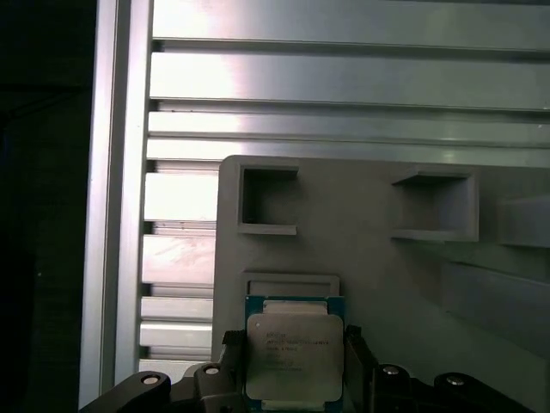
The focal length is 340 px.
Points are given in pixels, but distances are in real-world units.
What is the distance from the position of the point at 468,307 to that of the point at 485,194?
0.242 ft

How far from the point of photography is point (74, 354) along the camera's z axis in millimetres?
1049

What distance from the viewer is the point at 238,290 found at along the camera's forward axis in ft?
0.69

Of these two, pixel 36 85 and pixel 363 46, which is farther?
pixel 36 85

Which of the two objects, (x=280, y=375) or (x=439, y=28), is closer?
(x=280, y=375)

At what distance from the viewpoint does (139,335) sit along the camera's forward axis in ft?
0.72

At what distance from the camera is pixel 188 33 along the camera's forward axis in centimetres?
22.4

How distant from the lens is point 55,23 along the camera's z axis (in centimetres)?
106.6

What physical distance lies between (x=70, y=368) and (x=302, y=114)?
3.894ft

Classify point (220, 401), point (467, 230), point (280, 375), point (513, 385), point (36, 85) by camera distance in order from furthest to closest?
point (36, 85) → point (513, 385) → point (467, 230) → point (280, 375) → point (220, 401)

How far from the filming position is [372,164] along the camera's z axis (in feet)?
0.70

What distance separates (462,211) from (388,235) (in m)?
0.05

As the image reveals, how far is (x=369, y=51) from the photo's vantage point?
0.22 meters

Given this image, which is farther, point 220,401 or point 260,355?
point 260,355

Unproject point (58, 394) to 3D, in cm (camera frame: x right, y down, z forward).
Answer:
(-66.4, 57.0, 104.4)

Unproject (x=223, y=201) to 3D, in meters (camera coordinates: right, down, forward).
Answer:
(-0.031, -0.005, 0.214)

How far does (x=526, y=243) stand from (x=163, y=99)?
9.29 inches

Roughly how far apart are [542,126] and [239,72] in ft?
0.66

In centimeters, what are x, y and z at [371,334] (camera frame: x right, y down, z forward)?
(6.1, 7.7, 21.0)

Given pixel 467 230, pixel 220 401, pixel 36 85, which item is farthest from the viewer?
pixel 36 85

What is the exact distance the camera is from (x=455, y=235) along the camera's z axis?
0.566ft

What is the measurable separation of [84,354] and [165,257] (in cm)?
8.0

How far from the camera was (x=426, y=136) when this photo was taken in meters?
0.22
